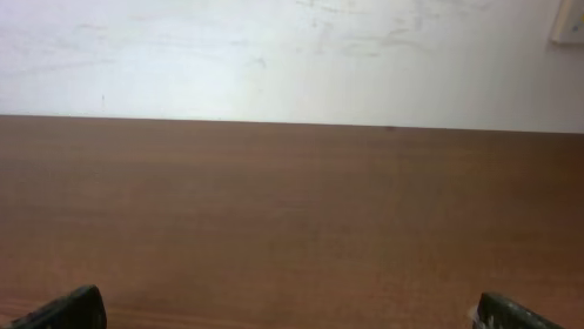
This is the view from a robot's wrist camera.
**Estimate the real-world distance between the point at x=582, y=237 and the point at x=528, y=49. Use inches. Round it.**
12

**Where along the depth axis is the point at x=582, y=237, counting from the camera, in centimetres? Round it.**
38

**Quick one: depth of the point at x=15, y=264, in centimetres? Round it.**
34

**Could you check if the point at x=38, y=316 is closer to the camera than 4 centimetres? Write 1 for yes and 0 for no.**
0

